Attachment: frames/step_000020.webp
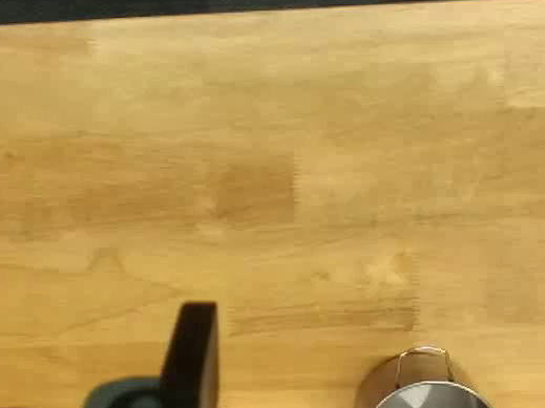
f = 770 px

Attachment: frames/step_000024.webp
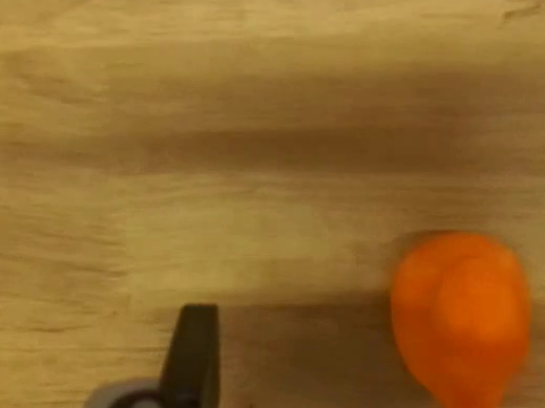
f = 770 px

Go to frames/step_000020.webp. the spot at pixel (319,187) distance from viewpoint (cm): 53
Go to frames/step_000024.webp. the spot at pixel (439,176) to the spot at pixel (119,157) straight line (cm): 9
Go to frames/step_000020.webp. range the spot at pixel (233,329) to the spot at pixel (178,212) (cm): 9
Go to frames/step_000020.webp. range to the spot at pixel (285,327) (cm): 54
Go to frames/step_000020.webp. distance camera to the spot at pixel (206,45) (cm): 52
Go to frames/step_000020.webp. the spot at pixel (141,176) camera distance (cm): 53
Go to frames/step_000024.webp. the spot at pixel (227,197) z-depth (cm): 22
